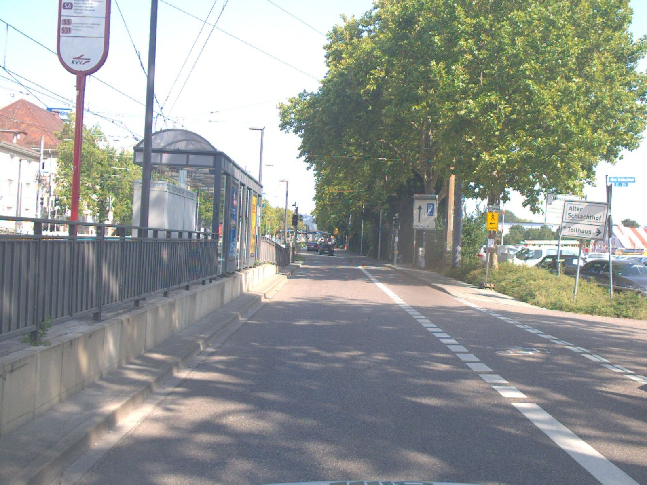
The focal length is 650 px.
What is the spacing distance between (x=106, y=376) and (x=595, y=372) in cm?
547

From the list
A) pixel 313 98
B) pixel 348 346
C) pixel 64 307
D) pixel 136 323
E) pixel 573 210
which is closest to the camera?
pixel 64 307

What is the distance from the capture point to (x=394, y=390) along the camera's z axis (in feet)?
21.4

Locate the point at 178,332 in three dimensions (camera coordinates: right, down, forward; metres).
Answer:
(-2.05, 1.23, 9.37)

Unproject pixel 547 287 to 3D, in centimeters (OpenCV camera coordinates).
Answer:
(670, 130, 1933)

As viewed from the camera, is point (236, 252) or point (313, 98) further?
point (313, 98)

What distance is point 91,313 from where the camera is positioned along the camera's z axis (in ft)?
22.3

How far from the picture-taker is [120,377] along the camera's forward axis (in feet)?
20.9

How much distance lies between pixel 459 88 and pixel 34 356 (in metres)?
19.2

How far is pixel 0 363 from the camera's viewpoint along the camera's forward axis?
4409mm

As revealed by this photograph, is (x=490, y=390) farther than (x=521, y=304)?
No

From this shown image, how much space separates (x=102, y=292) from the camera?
267 inches

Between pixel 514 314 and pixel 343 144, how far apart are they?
2447 centimetres

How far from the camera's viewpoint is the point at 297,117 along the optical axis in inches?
1625

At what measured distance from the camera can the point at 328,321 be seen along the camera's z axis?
39.6ft

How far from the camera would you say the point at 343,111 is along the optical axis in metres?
37.4

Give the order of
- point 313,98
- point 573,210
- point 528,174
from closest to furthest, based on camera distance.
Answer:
point 573,210
point 528,174
point 313,98

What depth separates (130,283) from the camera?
7.77m

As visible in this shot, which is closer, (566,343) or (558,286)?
(566,343)

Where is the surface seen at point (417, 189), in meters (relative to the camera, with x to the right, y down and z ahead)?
(6.99, -3.77, 48.19)

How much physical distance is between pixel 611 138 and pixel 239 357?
20031 mm

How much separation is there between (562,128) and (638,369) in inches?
607

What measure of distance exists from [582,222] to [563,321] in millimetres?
5974
